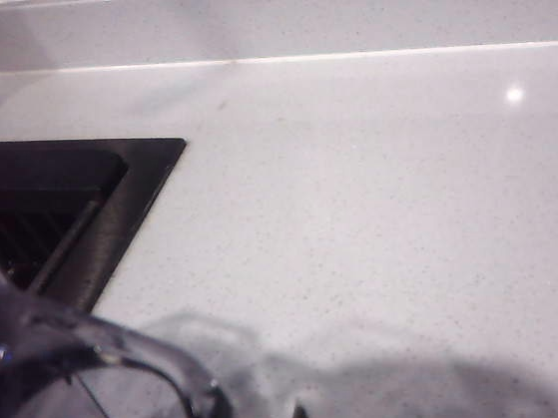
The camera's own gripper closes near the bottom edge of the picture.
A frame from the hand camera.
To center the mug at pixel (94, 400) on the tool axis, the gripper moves 67 millimetres left and 50 millimetres down.
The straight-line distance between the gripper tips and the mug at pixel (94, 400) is 94 millimetres.
